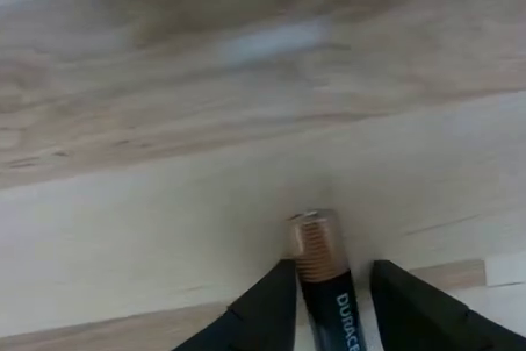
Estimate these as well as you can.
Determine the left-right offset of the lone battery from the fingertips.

My estimate is 0.002 meters to the left.

